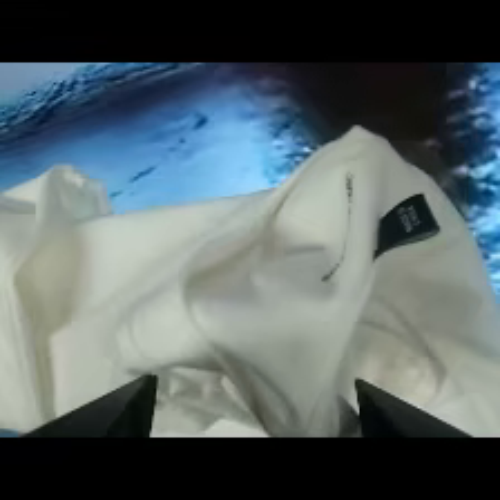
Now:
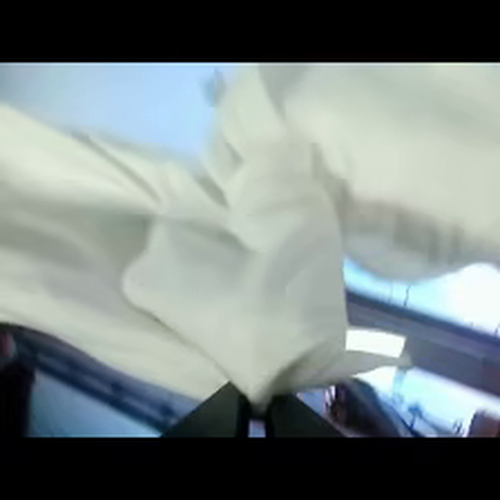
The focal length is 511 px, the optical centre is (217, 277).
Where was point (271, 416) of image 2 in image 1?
on the gripper
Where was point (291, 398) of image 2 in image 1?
on the gripper
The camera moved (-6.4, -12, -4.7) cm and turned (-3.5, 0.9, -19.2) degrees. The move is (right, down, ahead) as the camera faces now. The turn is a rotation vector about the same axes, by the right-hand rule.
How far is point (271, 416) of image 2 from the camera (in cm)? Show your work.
In image 1: it moves with the camera, so can't triangulate
Depth by eye: about 13.3 cm
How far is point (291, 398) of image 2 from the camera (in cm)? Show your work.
In image 1: it moves with the camera, so can't triangulate
Depth by eye: about 14.0 cm
